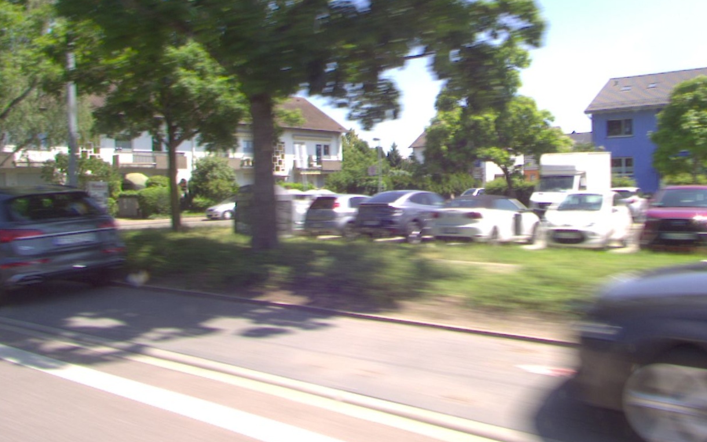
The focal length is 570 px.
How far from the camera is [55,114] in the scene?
101 ft

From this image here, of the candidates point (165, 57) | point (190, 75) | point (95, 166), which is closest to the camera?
point (165, 57)

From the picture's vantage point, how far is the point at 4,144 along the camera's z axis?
36.9 m

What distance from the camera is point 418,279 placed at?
24.8 feet

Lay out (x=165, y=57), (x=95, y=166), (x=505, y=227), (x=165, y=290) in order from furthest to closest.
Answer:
1. (x=95, y=166)
2. (x=505, y=227)
3. (x=165, y=57)
4. (x=165, y=290)

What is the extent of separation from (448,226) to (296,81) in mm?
6618

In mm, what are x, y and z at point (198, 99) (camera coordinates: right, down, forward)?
(-5136, -3940, 19810)

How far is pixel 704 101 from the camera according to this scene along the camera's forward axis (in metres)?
25.2

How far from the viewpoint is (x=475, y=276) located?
789 centimetres

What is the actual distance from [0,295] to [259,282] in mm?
3555

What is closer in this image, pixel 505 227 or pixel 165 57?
pixel 165 57

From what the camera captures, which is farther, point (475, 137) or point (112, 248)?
point (475, 137)

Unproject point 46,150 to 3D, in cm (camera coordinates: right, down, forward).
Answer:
(-1911, -432, 3829)

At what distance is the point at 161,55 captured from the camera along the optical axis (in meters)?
11.8

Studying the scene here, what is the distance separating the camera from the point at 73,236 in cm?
887

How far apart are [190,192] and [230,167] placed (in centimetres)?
334

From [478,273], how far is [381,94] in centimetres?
826

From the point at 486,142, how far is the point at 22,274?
3094 cm

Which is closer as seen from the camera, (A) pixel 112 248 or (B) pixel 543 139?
(A) pixel 112 248

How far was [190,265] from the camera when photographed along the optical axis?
10.1 meters

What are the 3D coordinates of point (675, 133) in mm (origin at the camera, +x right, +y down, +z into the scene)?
(16012, -4159, 26456)

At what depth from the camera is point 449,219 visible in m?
14.4

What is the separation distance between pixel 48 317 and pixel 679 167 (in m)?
29.8
